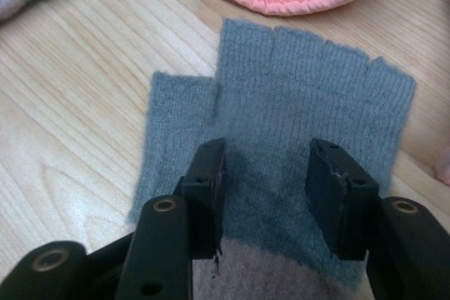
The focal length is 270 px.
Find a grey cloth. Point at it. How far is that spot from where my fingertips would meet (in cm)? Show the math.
Where the fingertips would meet: at (262, 165), depth ≈ 11.2 cm
Grey cloth: at (299, 89), depth ≈ 11.2 cm
Ahead = object depth − fingertip depth = 11.2 − 11.2 = 0.0 cm
Right of the fingertips ≈ 1.5 cm
Down from the fingertips ≈ -3.1 cm
Distance = √(ahead² + right² + down²) = √(0.0² + 1.5² + (-3.1)²) = 3.4 cm
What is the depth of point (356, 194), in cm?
6.9
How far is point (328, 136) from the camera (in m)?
0.10
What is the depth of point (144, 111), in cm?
12.6
